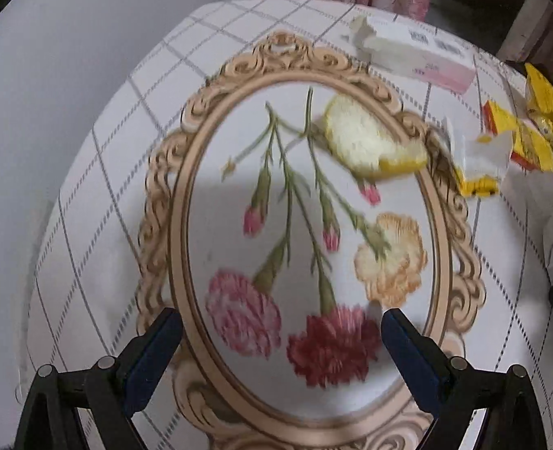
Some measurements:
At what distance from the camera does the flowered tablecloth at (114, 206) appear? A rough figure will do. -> About 14 centimetres.
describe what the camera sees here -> Two dark gripper fingers are over a white surface with a printed floral design inside an ornate oval border, with a tan object, a pale block and some white, yellow and red packets or wrappers near the top and right.
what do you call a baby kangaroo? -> a joey
